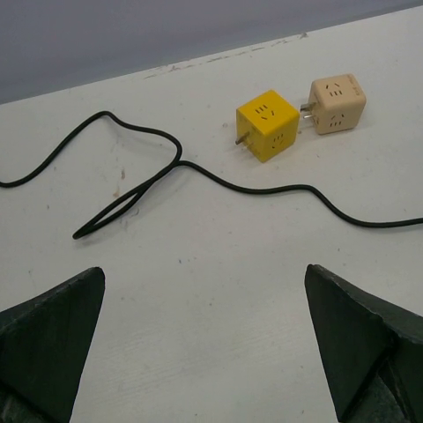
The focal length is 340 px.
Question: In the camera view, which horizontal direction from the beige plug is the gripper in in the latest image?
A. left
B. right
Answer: A

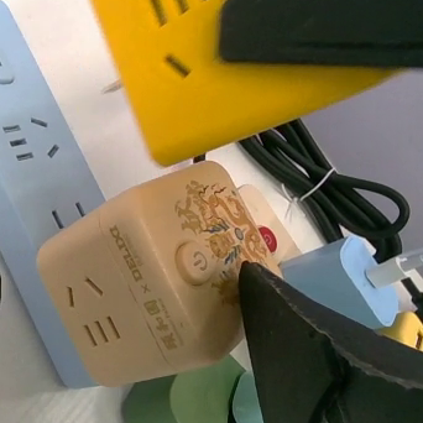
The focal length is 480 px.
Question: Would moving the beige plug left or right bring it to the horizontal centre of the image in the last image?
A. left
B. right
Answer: B

